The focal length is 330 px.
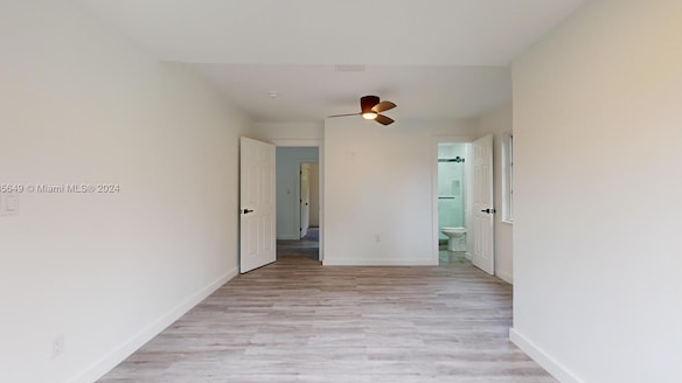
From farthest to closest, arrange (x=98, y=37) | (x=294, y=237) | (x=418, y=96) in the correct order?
(x=294, y=237) > (x=418, y=96) > (x=98, y=37)

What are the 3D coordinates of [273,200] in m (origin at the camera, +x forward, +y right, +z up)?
(5.54, -1.11, -0.14)

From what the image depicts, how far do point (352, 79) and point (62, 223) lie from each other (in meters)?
2.59

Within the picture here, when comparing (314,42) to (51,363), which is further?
(314,42)

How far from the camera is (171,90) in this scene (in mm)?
2903

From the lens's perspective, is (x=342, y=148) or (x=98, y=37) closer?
(x=98, y=37)

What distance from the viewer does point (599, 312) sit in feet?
5.77

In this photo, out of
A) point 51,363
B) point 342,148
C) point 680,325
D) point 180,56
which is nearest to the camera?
point 680,325

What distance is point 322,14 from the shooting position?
198 cm

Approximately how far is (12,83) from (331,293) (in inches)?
124

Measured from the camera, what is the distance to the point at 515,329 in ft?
8.43

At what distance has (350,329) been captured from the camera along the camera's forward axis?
9.21 ft

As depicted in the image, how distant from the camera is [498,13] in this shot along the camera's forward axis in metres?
1.94

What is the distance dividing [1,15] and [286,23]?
1.34 meters

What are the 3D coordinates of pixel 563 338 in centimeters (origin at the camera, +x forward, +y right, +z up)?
(205, 137, -90)

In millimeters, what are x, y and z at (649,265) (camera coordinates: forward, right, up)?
(1480, 1377, -330)

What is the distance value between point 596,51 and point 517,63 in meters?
0.79

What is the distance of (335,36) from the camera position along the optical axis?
225 cm

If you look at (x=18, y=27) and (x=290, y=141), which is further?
(x=290, y=141)

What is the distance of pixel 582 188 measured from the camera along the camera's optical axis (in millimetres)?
1864

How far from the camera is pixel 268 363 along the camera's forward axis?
2282 millimetres

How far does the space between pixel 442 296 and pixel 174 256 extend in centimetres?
278

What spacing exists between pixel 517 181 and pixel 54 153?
9.75 feet
